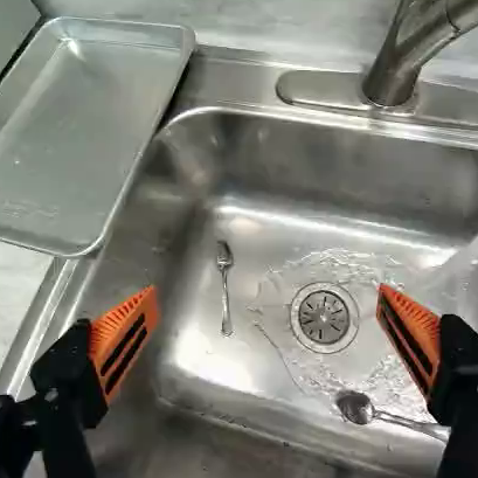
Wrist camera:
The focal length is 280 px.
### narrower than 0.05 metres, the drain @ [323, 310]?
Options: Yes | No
No

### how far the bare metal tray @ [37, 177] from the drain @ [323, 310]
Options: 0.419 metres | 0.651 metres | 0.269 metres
0.419 metres

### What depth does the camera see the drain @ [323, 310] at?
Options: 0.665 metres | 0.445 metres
0.445 metres

